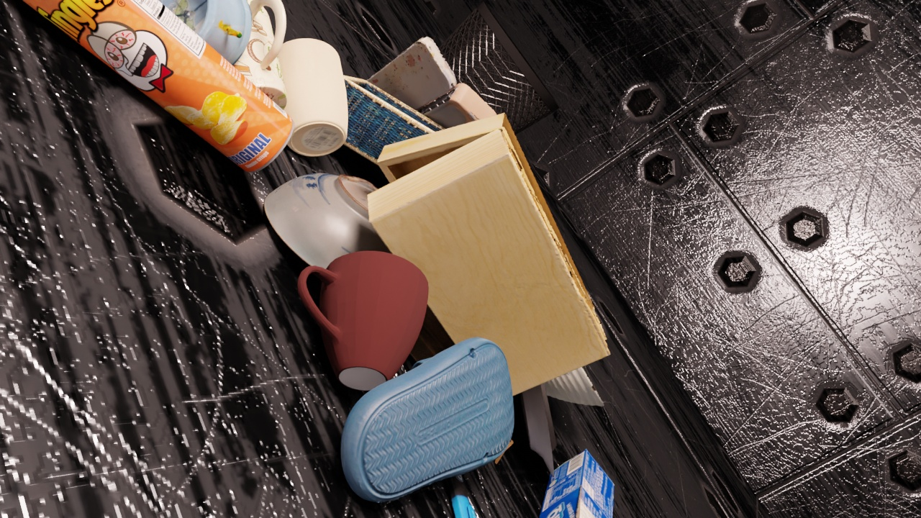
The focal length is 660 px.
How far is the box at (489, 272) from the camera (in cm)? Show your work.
Opposite edges: (423, 134), (537, 384)
Physical span ≈ 25.4 cm
Apparent span = √((537 - 423)² + (384 - 134)²) = 275 px
Distance = focal length × physical span / apparent span = 660 × 25.4 / 275 = 61.0 cm
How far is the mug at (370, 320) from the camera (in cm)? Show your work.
Opposite edges: (362, 251), (362, 391)
Physical span ≈ 10.8 cm
Apparent span = 391 - 251 = 140 px
Distance = focal length × physical span / apparent span = 660 × 10.8 / 140 = 50.9 cm
